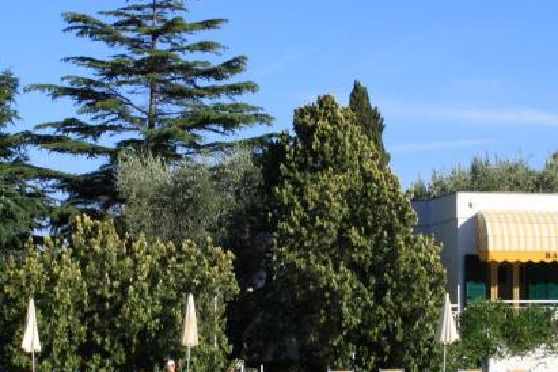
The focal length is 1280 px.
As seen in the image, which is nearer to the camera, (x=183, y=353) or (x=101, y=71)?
(x=183, y=353)

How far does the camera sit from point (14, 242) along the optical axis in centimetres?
3620

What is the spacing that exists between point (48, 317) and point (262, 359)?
477cm

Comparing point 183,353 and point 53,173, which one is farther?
point 53,173

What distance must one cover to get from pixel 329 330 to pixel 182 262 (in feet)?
10.7

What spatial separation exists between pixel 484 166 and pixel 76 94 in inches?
660

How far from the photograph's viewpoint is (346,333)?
25.6m

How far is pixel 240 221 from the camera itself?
3260cm

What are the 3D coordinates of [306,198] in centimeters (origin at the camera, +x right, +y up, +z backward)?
(55, -26, -2601)

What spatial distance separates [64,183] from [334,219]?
46.3ft

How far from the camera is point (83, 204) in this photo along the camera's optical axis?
3795 cm

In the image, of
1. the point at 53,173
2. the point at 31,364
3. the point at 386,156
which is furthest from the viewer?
the point at 53,173

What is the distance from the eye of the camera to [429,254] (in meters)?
25.7

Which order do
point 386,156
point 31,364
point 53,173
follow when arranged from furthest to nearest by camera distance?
point 53,173, point 386,156, point 31,364

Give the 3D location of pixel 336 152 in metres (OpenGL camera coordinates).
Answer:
(1.21, 0.70, -27.14)

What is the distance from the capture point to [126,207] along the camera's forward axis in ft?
110

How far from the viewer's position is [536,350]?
2692 cm

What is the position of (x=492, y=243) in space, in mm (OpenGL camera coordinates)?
(4706, -1268, -28041)

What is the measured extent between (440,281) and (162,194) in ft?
31.5

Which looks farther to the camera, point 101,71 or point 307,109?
point 101,71

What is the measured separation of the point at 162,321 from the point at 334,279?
356cm

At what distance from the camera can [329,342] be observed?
83.9 ft

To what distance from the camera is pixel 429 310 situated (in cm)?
2551
